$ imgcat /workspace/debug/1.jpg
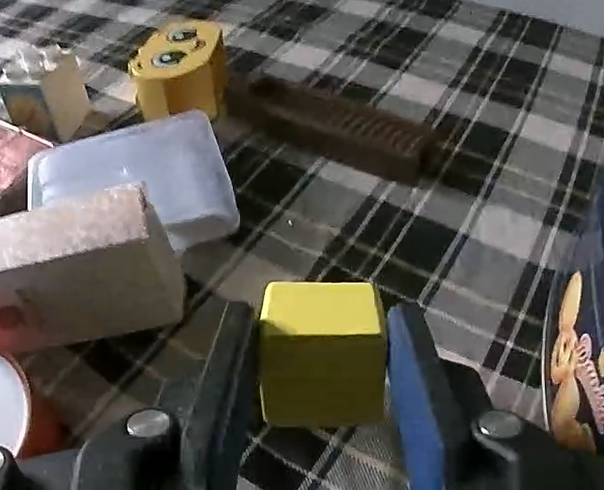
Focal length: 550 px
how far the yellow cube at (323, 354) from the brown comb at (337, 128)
Roughly 0.131 meters.
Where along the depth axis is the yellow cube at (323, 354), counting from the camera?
Roughly 0.123 meters.
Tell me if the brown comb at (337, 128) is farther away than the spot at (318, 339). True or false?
True.
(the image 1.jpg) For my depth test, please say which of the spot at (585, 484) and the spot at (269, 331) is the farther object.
The spot at (269, 331).
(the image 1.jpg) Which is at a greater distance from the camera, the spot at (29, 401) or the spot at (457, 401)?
The spot at (29, 401).
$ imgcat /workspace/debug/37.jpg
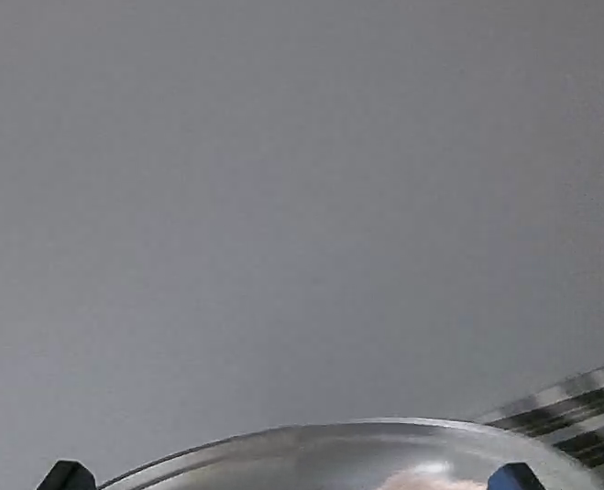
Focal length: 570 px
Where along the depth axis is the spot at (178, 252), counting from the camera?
Roughly 0.400 meters.
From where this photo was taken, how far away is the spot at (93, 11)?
Roughly 0.376 meters.
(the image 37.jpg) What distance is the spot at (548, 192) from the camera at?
Roughly 0.464 meters.
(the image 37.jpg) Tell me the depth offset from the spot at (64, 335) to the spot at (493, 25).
Roughly 0.059 meters.
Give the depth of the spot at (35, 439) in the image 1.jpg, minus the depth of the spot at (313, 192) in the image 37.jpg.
-0.280 meters.
